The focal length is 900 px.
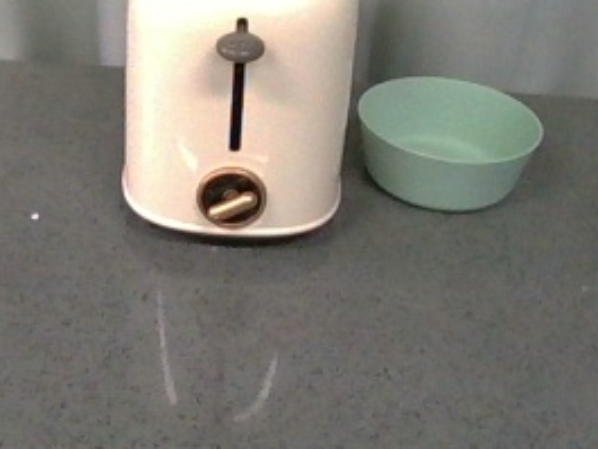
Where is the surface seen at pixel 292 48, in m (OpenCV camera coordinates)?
(-0.004, -0.091, 0.468)

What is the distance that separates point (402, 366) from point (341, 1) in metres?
0.191

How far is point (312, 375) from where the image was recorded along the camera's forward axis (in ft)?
1.509

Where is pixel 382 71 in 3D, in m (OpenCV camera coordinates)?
(0.069, -0.131, 0.780)

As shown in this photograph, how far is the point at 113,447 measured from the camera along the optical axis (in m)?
0.406

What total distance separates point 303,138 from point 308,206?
0.154 feet

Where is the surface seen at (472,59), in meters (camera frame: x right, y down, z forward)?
(0.139, -0.135, 0.757)

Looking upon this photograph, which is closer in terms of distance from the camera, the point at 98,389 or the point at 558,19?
the point at 98,389

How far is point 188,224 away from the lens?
522 mm

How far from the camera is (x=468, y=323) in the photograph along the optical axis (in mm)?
509

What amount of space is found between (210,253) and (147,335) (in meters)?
0.083

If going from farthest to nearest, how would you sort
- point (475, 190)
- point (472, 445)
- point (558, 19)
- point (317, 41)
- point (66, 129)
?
point (558, 19) > point (66, 129) > point (475, 190) > point (317, 41) > point (472, 445)

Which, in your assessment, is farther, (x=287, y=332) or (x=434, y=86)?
(x=434, y=86)

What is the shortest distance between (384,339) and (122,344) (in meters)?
0.138

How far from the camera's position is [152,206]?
1.721ft

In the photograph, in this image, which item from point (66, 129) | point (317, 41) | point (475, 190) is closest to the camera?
point (317, 41)

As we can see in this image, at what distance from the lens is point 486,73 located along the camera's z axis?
76.2cm

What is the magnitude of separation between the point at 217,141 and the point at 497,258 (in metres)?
0.189

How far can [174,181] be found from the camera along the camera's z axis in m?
0.509

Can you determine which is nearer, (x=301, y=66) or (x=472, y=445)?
(x=472, y=445)

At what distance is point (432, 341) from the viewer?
0.492 metres

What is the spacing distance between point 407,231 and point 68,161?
236mm

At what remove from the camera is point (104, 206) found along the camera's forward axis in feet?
1.877
